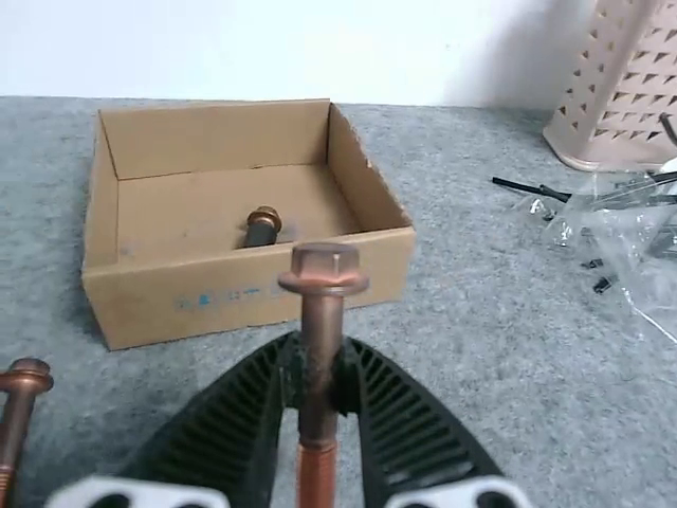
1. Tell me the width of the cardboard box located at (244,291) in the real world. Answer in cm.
About 15.3cm.
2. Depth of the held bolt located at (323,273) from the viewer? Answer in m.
Its depth is about 0.111m.
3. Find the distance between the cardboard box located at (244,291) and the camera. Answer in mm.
I'd say 225mm.
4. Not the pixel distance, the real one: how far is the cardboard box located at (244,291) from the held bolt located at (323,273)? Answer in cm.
Roughly 12.2cm in a straight line.
